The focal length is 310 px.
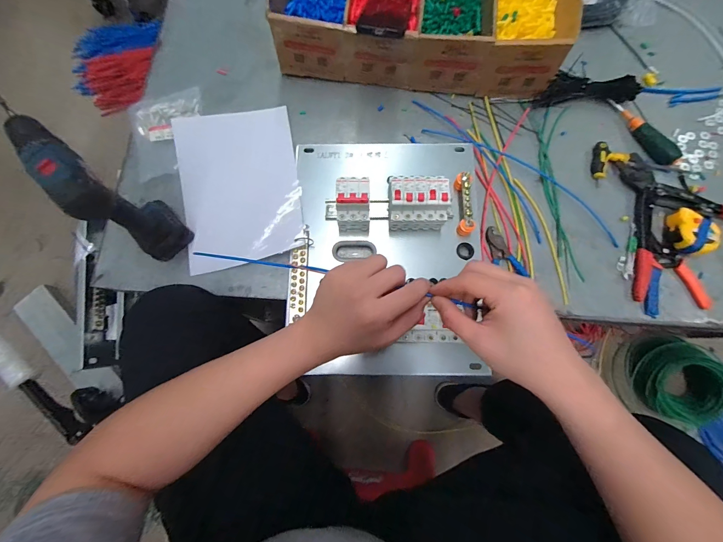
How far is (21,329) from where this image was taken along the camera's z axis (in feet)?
2.762

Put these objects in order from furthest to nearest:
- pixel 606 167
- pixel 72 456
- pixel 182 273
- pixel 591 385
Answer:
pixel 606 167, pixel 182 273, pixel 72 456, pixel 591 385

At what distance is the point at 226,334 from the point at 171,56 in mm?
559

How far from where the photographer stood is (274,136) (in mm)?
569

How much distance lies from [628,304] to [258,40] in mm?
877

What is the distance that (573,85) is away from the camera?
2.028 ft

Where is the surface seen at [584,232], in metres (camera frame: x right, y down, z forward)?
(0.397, -0.069, 0.550)

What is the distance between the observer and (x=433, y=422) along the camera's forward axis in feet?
2.944

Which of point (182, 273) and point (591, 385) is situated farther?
point (182, 273)

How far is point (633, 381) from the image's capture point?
90.2 centimetres

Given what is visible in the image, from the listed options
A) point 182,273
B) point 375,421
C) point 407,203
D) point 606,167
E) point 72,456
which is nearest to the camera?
point 72,456

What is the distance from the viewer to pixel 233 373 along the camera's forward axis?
1.061 feet

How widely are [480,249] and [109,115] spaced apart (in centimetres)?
128.2

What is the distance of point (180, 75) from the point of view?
0.600 metres

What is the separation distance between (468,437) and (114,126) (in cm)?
150.5

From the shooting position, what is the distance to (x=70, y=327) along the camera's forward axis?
86.7 centimetres

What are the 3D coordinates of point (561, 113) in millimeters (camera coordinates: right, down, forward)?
(394, -311, 608)

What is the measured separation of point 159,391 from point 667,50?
110.2cm

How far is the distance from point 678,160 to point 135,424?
964 mm

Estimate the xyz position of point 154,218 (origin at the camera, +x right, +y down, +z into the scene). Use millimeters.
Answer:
(-305, -77, 456)

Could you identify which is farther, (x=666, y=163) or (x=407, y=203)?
(x=666, y=163)

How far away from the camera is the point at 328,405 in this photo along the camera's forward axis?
895 millimetres

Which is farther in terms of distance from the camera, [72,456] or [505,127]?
[505,127]
